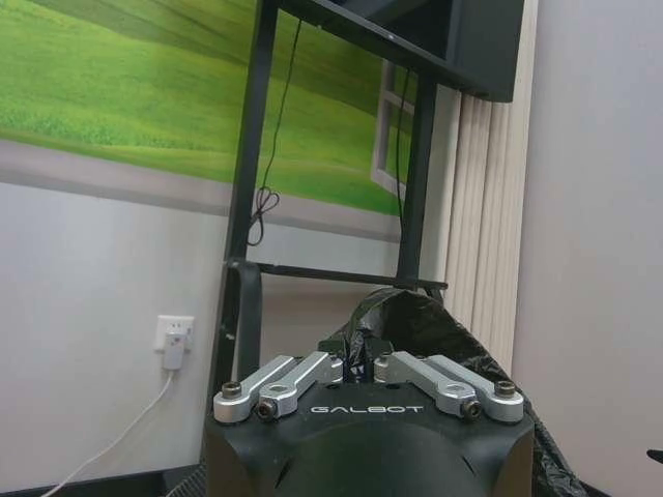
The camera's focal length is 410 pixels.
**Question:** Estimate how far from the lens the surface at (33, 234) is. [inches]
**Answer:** 33.3 inches.

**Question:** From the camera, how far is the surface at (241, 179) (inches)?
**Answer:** 36.1 inches.

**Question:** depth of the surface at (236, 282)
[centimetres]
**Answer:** 91.2 centimetres.

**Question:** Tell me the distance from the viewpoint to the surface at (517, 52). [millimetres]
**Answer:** 1226 millimetres.

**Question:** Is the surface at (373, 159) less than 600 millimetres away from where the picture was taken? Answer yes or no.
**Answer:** No.

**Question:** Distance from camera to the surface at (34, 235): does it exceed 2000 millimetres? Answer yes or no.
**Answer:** No.

